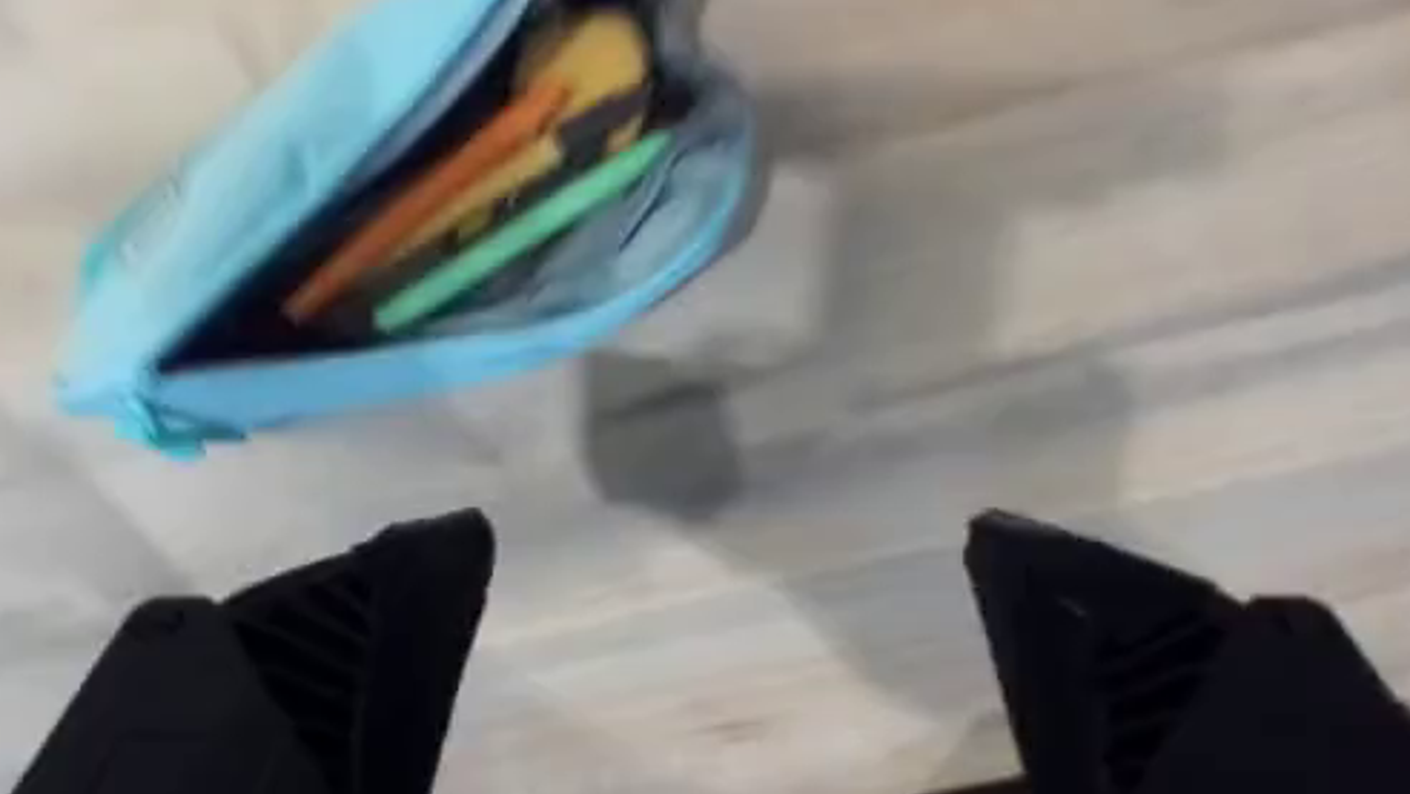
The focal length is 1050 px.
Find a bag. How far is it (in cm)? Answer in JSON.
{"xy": [190, 365], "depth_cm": 29.1}
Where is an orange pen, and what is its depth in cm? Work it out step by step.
Pixel: (517, 127)
Edges: (288, 314), (564, 86)
Size in pixels = √((564 − 288)² + (314 − 86)²) = 358 px
True size ≈ 11.3 cm
Depth = focal length × true size / size in pixels = 1050 × 11.3 / 358 = 33.1 cm
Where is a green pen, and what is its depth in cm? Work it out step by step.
Pixel: (617, 173)
Edges: (375, 328), (672, 137)
Size in pixels = √((672 − 375)² + (328 − 137)²) = 353 px
True size ≈ 11.2 cm
Depth = focal length × true size / size in pixels = 1050 × 11.2 / 353 = 33.3 cm
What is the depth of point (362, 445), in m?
0.390
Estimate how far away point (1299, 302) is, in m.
0.366
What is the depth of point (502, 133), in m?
0.319
